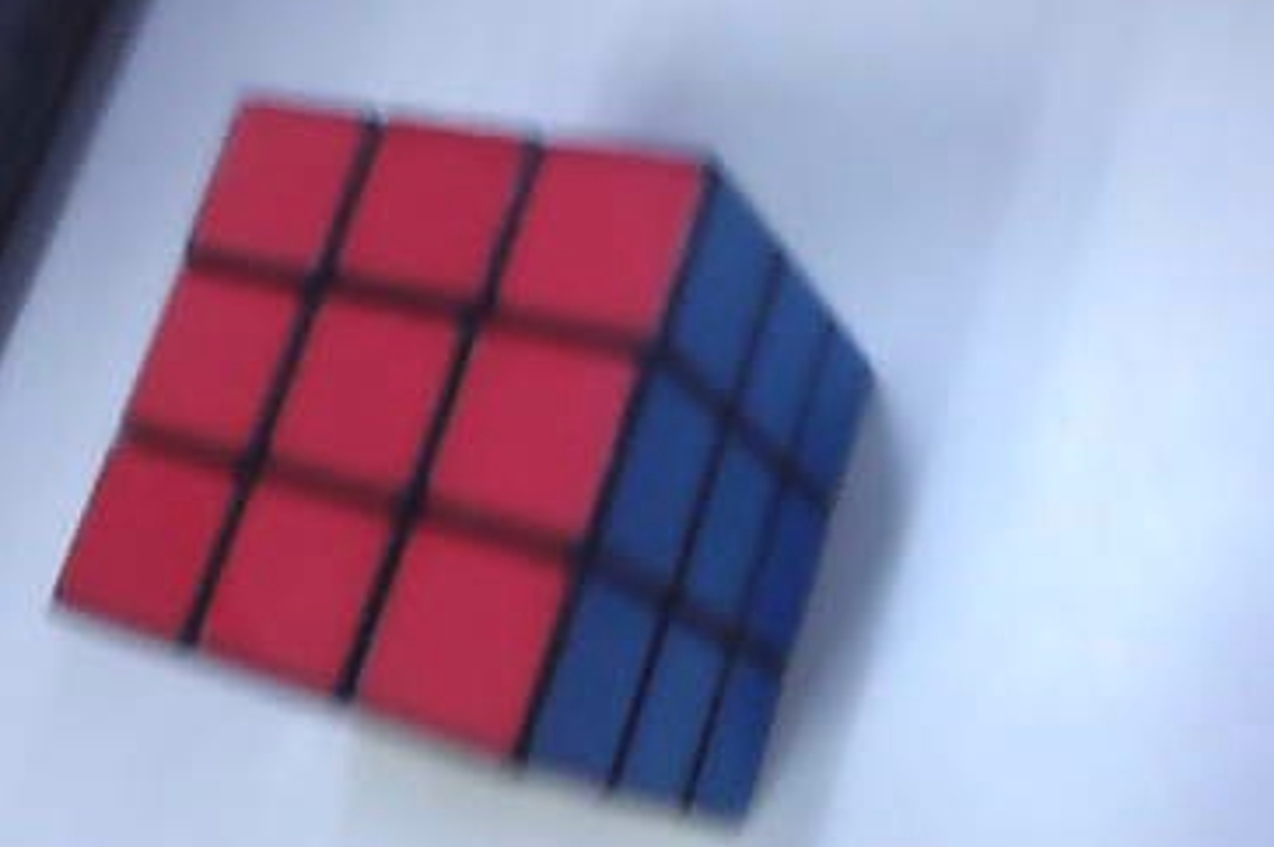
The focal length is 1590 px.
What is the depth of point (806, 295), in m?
0.167
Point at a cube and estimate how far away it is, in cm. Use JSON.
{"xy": [491, 418], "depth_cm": 14.4}
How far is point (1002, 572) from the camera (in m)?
0.178
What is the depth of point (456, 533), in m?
0.142
